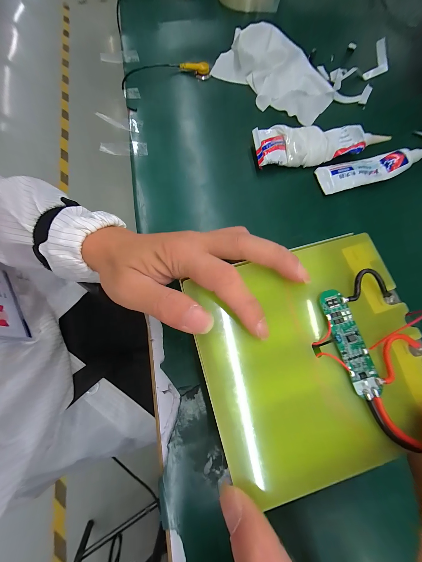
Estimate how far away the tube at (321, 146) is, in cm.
25.2
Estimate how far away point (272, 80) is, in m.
0.26
